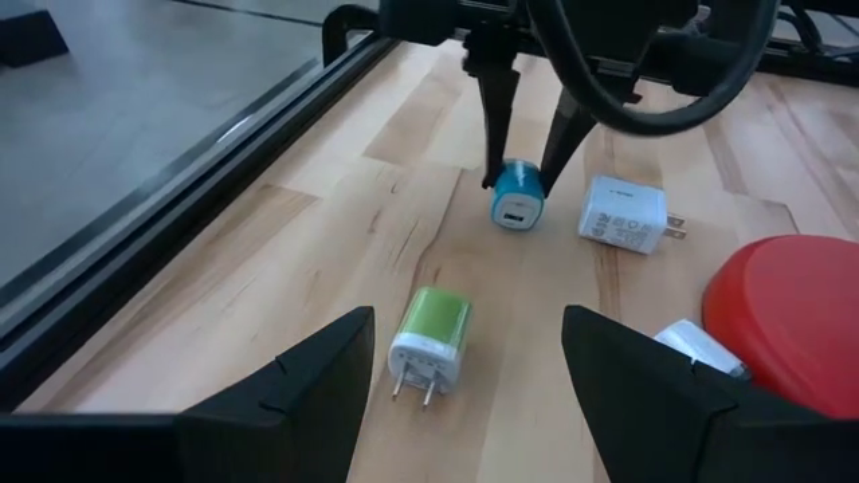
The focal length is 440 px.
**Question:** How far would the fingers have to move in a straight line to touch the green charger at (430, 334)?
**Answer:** The fingertips are 0.068 m from the green charger at (430, 334).

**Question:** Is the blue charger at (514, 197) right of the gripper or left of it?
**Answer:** From what I can see, right.

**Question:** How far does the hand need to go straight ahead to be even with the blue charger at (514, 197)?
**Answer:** That'd be 0.149 m.

